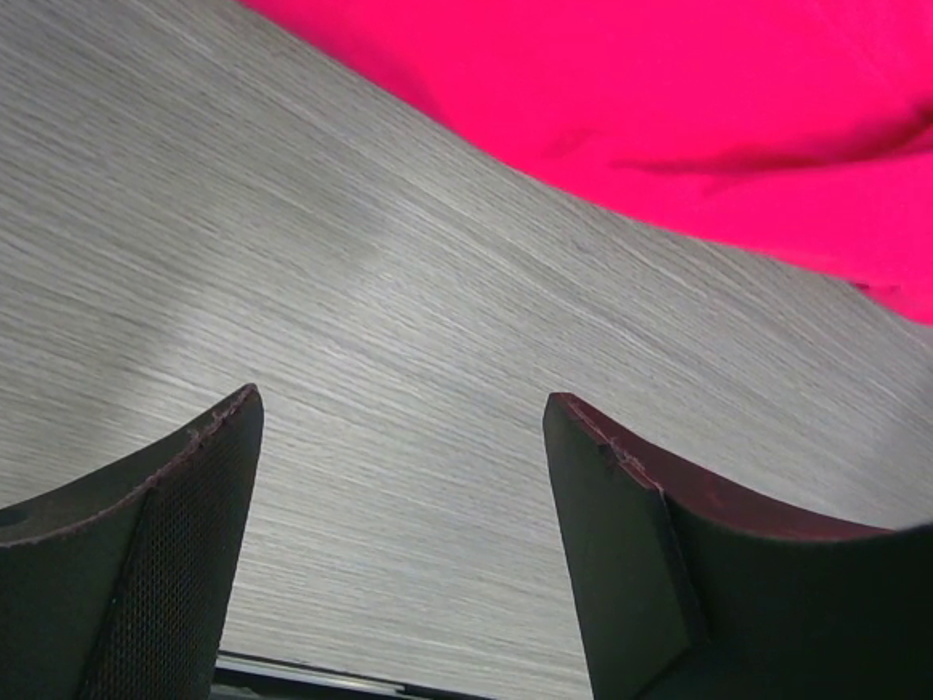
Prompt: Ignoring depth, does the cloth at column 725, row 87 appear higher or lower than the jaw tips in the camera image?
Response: higher

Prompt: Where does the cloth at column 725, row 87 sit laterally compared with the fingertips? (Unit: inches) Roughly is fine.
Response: 6 inches to the right

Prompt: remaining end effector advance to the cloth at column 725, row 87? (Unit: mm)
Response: 174 millimeters

